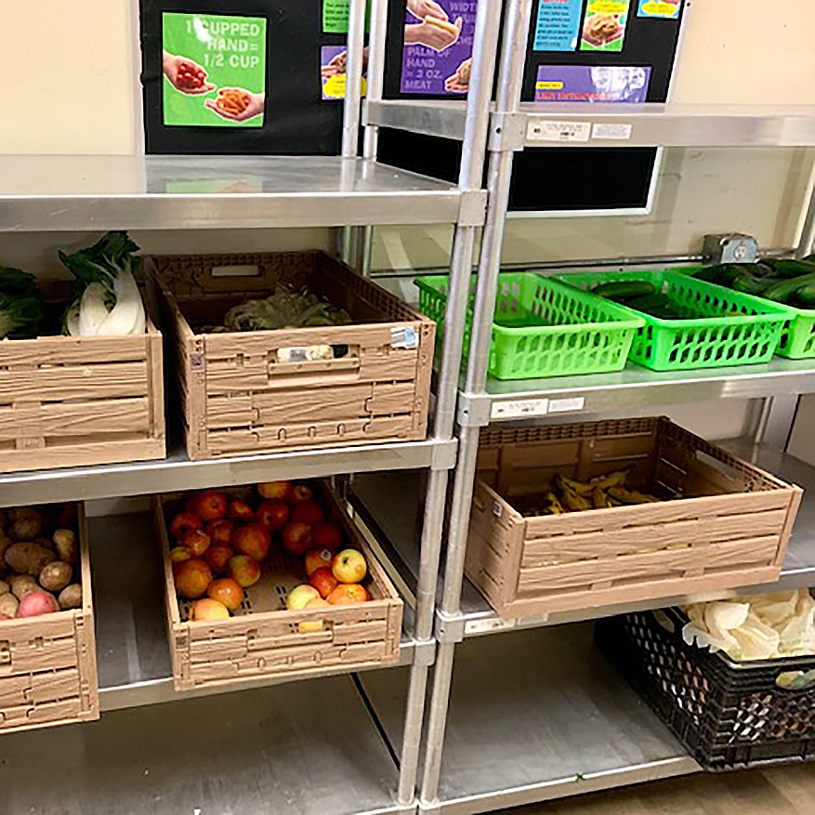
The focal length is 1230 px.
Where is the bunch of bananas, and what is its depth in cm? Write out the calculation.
Location: (591, 494)
Endpoints: (528, 513), (660, 499)
Apparent size = sqrt((660 - 528)^2 + (513 - 499)^2) = 133 px
Actual size: about 26.0 cm
Depth = focal length * actual size / apparent size = 1230 * 26.0 / 133 = 240.5 cm
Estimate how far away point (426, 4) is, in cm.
230.8
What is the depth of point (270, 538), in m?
2.328
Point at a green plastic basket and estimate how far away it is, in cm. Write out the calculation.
Location: (707, 322)
Endpoints: (558, 277), (779, 340)
Apparent size = sqrt((779 - 558)^2 + (340 - 277)^2) = 230 px
Actual size: about 39.9 cm
Depth = focal length * actual size / apparent size = 1230 * 39.9 / 230 = 213.4 cm
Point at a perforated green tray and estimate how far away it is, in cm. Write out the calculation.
Location: (544, 326)
Endpoints: (419, 302), (630, 344)
Apparent size = sqrt((630 - 419)^2 + (344 - 302)^2) = 215 px
Actual size: about 36.2 cm
Depth = focal length * actual size / apparent size = 1230 * 36.2 / 215 = 207.1 cm
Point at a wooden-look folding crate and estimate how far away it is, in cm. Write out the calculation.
Location: (619, 539)
Endpoints: (469, 526), (795, 513)
Apparent size = sqrt((795 - 469)^2 + (526 - 513)^2) = 326 px
Actual size: about 57.2 cm
Depth = focal length * actual size / apparent size = 1230 * 57.2 / 326 = 215.8 cm
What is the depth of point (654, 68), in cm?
243.6
